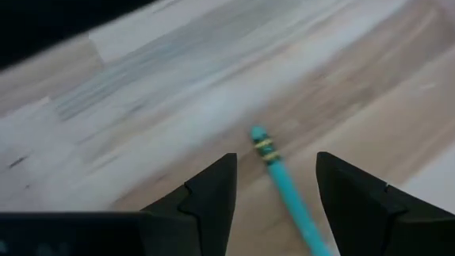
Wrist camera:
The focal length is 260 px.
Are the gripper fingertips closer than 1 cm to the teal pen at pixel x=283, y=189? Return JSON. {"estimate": false}
